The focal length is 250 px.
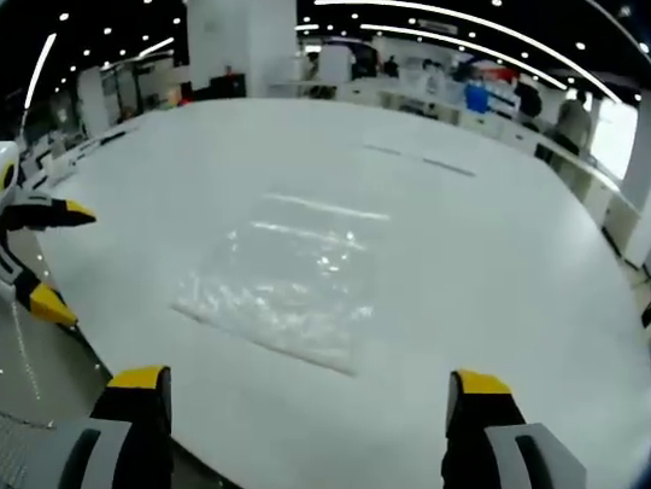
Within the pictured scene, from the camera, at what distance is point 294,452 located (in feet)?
0.386

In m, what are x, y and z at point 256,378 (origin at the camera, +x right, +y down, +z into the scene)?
(-0.047, 0.093, 0.155)

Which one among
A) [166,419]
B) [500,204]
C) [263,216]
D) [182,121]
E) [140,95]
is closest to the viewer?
[166,419]

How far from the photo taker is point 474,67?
3588 millimetres

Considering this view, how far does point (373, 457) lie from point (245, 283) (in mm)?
178

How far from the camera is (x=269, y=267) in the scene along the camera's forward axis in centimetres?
24.0

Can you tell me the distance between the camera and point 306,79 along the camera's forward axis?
2.306 meters

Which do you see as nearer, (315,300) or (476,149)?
(315,300)

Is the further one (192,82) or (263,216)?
(192,82)

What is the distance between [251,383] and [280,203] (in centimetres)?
23.3

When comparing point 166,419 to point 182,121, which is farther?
point 182,121

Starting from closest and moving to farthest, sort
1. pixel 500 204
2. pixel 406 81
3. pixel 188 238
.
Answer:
pixel 188 238, pixel 500 204, pixel 406 81

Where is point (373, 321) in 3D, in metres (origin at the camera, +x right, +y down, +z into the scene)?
(0.039, 0.063, 0.199)

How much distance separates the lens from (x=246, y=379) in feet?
0.505

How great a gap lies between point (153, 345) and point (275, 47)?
3.073 metres

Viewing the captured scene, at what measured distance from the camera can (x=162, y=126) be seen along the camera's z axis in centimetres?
79.7

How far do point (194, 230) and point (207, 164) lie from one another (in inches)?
8.60

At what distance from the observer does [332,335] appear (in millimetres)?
188

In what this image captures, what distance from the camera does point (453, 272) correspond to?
0.810 feet

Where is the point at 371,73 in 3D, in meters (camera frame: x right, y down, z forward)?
(0.743, -2.571, 3.170)

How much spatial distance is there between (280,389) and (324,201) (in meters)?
0.248

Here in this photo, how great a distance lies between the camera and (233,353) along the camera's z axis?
0.554 feet
